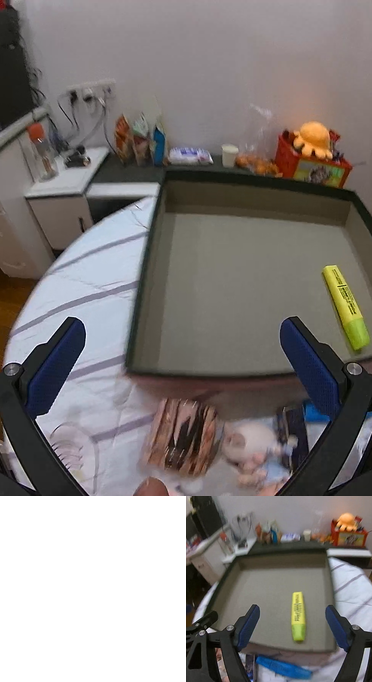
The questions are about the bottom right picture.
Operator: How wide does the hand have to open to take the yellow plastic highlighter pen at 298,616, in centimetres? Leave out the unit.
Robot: 2.7
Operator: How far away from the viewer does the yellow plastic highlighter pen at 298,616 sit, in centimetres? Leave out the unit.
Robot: 19.5
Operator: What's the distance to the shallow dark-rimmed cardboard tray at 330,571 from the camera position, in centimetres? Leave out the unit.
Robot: 20.9
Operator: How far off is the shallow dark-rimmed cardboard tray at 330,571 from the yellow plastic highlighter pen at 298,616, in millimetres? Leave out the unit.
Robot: 110
